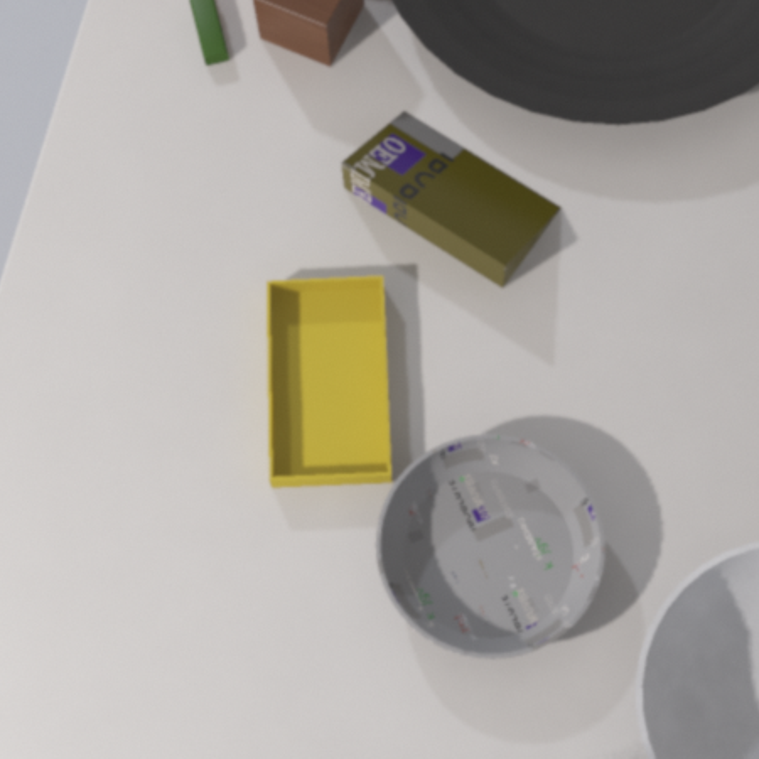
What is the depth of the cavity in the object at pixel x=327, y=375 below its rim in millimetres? 13 millimeters
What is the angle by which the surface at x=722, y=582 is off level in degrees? 58°
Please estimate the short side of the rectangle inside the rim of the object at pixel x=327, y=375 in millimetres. 57 millimeters
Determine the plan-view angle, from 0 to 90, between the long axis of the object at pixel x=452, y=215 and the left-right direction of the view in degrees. 35°
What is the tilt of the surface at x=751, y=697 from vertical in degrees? 90°
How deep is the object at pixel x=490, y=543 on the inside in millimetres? 21 millimeters
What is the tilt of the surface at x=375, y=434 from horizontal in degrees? 0°
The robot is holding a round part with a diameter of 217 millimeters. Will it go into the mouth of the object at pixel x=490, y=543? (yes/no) no
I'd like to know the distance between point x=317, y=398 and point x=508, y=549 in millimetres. 124 millimeters
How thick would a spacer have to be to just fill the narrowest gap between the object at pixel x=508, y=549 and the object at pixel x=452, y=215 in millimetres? 87 millimeters
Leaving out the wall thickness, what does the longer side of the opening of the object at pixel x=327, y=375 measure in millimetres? 104 millimeters
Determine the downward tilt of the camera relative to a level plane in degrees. 71°
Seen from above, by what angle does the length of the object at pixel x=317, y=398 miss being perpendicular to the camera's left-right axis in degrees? 3°
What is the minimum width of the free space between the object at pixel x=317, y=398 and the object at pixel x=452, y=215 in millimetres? 34 millimeters
